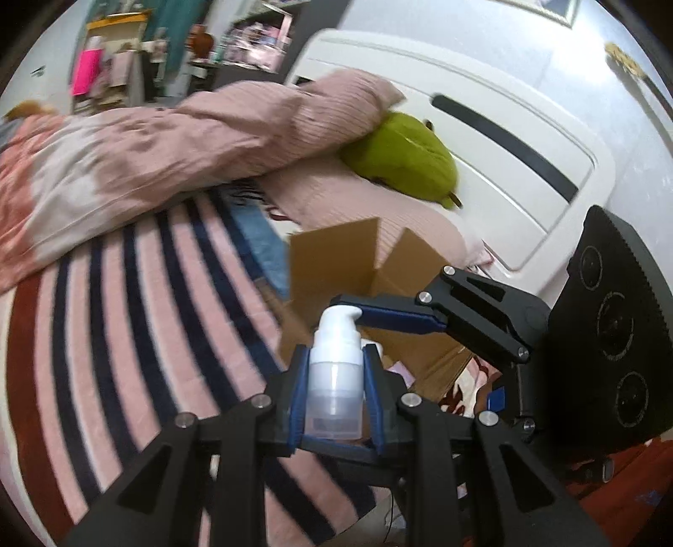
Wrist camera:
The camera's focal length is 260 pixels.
The point at (524,253) is how far from the point at (465,437) (centimeters)? No need to be exact. -> about 70 cm
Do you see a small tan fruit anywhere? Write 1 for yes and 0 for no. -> 0
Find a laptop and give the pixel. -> laptop not found
Depth of the point at (210,443) from the viewer (centimeters)? No need to be exact. -> about 6 cm
Locate a white pump bottle and estimate the distance from the camera (centimeters). -> (335,378), 10 cm
Any green plush toy in view? Write 1 for yes and 0 for no. -> 1
Give the pixel coordinates of the white headboard. -> (504,160)
If I'm looking through this camera, how far away is the open cardboard box (centimeters)? No need to be exact. -> about 28 cm
